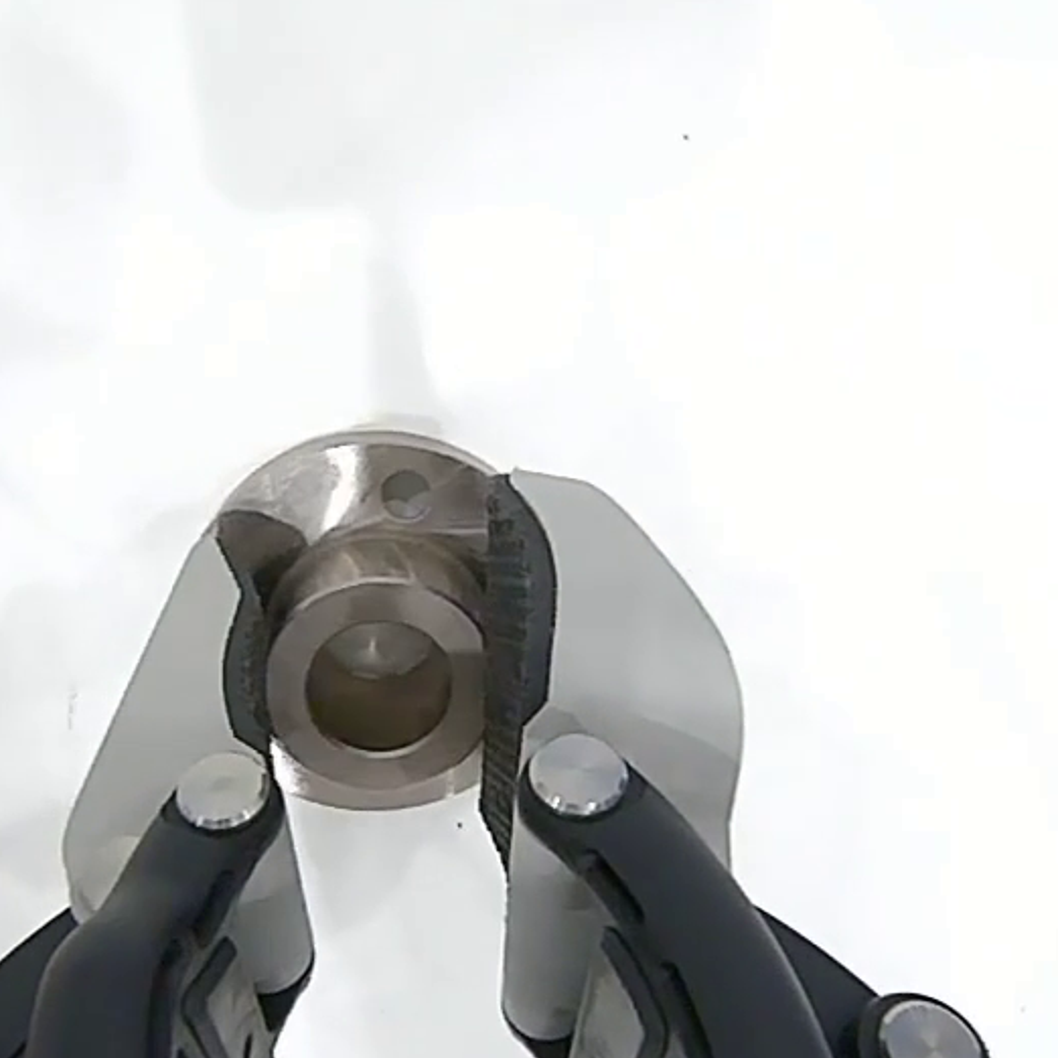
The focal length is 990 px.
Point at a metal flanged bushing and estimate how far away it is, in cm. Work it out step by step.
Pixel: (359, 538)
Endpoints: (346, 805), (355, 432)
Span in the image = sqrt((355 - 346)^2 + (805 - 432)^2) = 373 px
Actual span: about 4.9 cm
Depth = focal length * actual span / span in the image = 990 * 4.9 / 373 = 13.0 cm
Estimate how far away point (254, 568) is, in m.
0.122
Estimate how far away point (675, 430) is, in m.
0.137
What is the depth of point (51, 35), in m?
0.113
